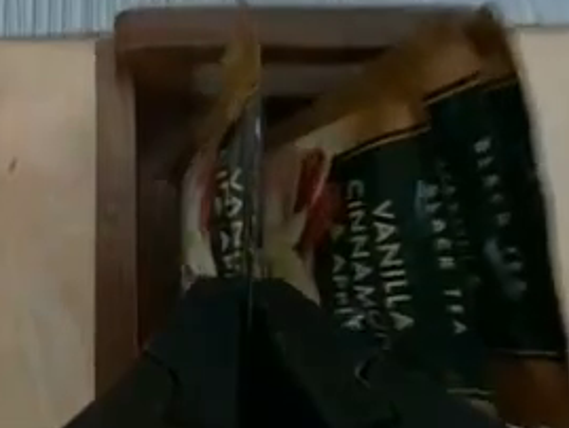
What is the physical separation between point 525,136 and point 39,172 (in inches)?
4.59

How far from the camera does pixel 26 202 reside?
0.171 meters

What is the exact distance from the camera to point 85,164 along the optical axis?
6.89 inches

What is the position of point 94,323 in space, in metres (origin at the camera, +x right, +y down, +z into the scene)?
(-0.049, 0.028, 0.170)

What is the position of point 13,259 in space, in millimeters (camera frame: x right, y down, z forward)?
(-70, 12, 169)

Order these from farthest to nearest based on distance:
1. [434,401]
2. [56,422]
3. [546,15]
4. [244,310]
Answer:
1. [546,15]
2. [56,422]
3. [244,310]
4. [434,401]

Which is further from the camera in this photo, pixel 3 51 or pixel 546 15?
pixel 546 15

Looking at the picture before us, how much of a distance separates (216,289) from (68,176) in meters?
0.095

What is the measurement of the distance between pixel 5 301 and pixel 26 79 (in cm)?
6.0

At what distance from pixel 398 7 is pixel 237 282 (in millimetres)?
110

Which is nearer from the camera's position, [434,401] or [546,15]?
[434,401]

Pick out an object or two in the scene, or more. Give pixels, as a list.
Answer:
- tea sachet (235, 204)

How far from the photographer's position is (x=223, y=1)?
0.186m

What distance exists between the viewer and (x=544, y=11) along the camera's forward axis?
202 mm

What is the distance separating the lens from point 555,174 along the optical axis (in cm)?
19.8

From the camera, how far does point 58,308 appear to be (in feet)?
0.558

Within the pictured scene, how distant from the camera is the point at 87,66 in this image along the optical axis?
178 millimetres

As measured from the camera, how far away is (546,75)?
20.1cm
